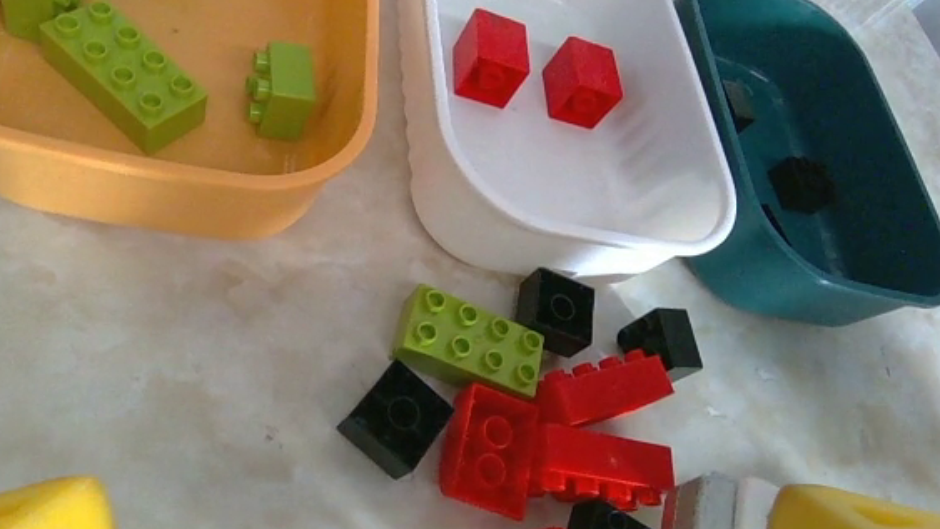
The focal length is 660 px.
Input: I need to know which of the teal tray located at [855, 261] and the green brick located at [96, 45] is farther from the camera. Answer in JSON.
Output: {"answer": "teal tray"}
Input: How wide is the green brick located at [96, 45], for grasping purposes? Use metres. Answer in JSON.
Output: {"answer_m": 0.04}
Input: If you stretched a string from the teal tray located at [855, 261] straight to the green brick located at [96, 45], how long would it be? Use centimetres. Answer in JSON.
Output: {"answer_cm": 46}
